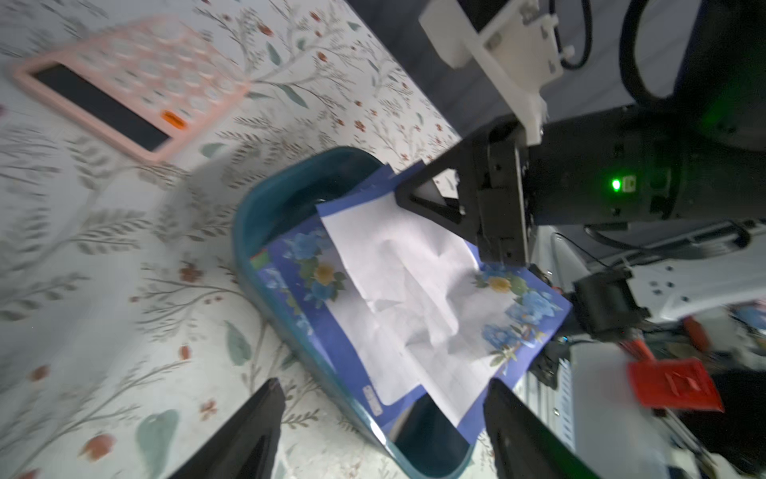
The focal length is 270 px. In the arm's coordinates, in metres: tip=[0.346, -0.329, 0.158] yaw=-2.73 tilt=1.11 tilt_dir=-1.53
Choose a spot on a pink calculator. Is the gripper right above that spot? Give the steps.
Pink calculator: at (145, 84)
Going straight down, the gripper lands at: (267, 397)
Error right in the image ≈ -0.138 m
Error up in the image ≈ 0.197 m
Image right, in the arm's axes = (cos(yaw), sin(yaw)) = (cos(-2.73), sin(-2.73)) = (-0.916, -0.400)
Image up, in the arm's axes = (-sin(yaw), cos(yaw)) = (0.400, -0.916)
Move = error right × image right + error up × image up = -0.138 × (-0.916, -0.400) + 0.197 × (0.400, -0.916) = (0.205, -0.125) m
Goal = tip + move = (0.346, -0.329) + (0.205, -0.125) = (0.551, -0.454) m
Distance to move = √(0.205² + (-0.125)²) = 0.240 m
Lined up (within 0.02 m)? 0.240 ≥ 0.02, so no
